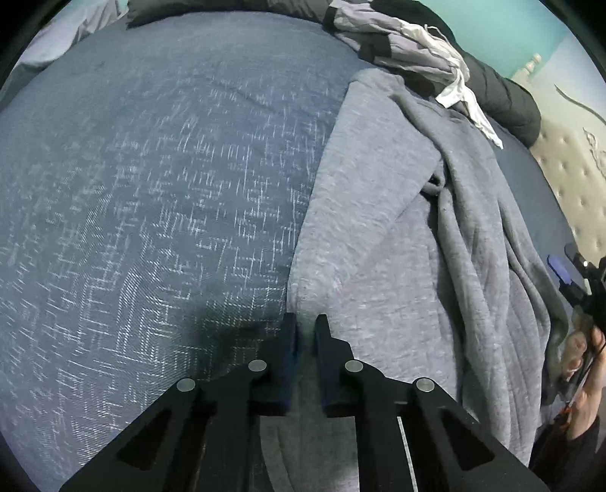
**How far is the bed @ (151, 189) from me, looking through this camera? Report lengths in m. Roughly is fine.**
about 0.14 meters

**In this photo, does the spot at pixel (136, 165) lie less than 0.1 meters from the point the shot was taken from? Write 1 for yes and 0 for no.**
0

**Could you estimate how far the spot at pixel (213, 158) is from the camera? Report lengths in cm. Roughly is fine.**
about 17 centimeters

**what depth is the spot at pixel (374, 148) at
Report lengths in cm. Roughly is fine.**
about 18 centimeters

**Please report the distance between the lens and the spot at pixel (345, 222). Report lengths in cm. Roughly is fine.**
about 15 centimeters

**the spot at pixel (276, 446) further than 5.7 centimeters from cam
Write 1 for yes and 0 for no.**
1

